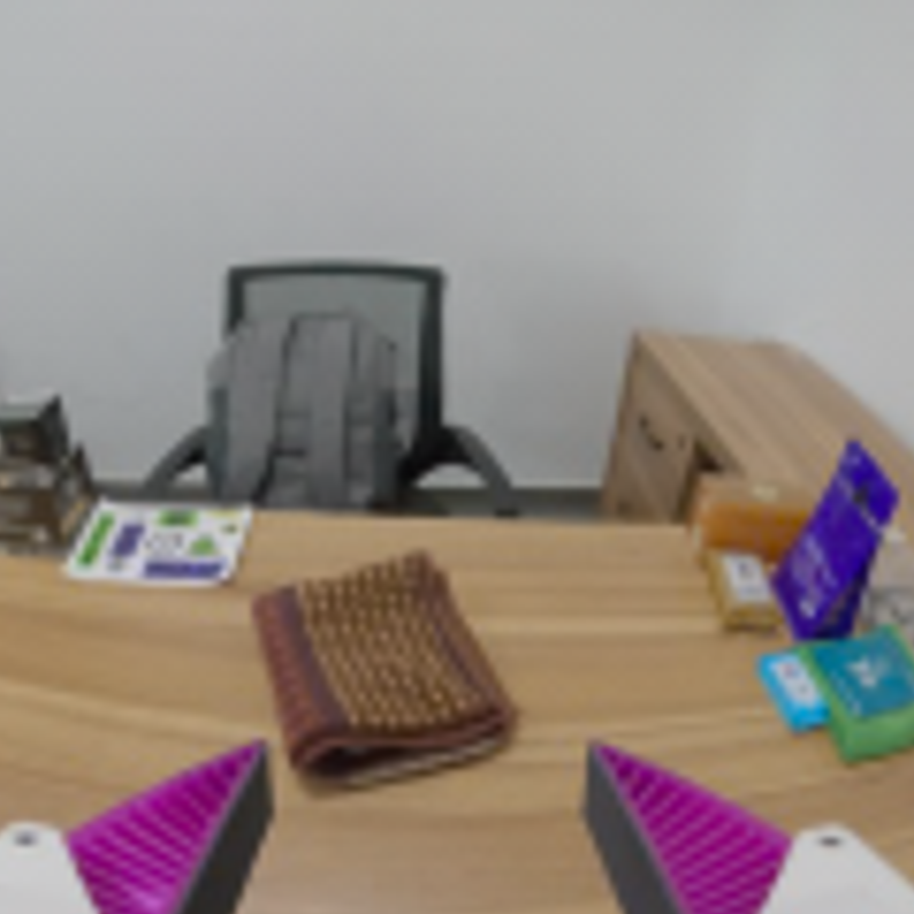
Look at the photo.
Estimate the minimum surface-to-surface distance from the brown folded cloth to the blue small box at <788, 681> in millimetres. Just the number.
244
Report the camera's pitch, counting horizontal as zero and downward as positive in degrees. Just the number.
30
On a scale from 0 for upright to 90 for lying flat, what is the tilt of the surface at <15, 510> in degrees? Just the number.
4
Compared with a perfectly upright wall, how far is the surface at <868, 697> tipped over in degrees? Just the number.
87
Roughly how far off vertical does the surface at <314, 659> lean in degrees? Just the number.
77
